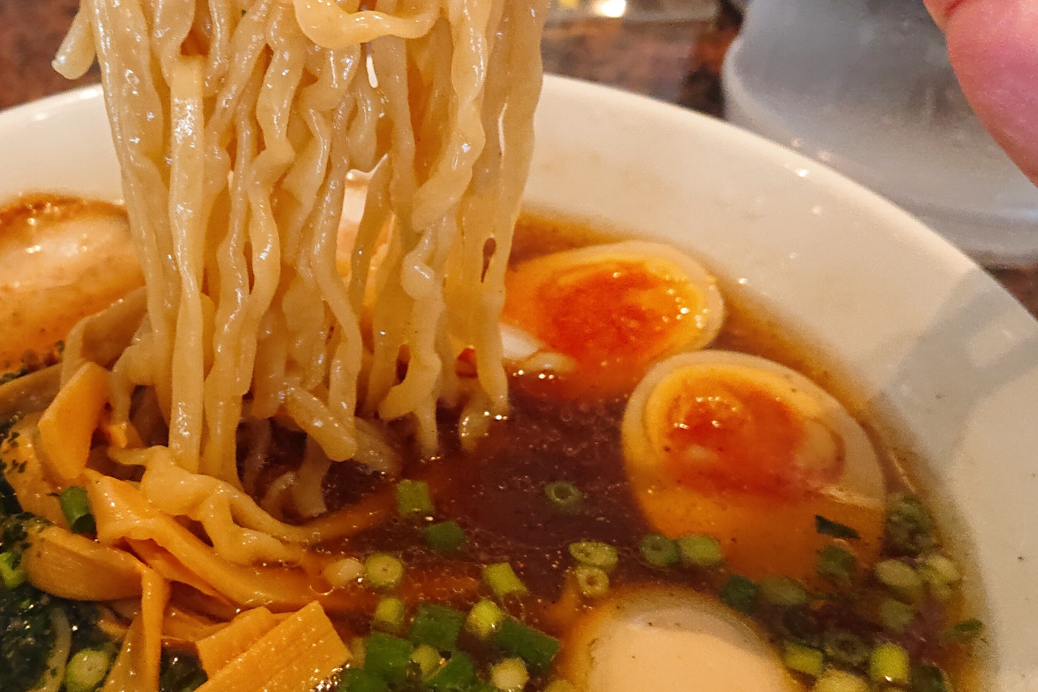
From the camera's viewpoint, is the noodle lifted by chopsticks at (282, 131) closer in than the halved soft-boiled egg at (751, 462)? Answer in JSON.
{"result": true}

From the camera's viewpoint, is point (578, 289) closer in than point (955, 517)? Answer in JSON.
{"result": false}

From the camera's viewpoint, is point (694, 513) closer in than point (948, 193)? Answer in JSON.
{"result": true}

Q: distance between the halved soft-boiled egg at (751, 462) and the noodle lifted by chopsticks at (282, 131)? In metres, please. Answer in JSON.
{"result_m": 0.099}

